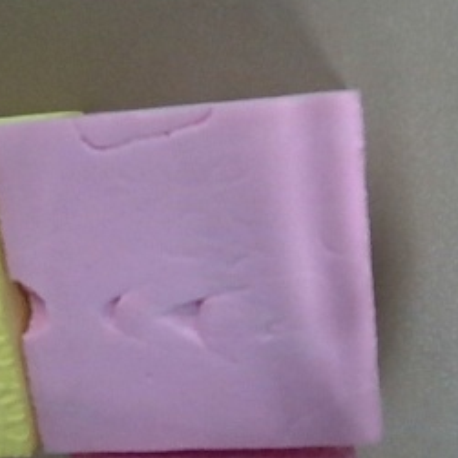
Prompt: Is the placed pink block located at (188, 243)'s width under 10 centimetres?
Response: Yes.

Prompt: From this vantage point, how far off is the placed pink block located at (188, 243)? Use a full sentence.
Response: Measured from the camera, the placed pink block located at (188, 243) is 11.6 centimetres away.

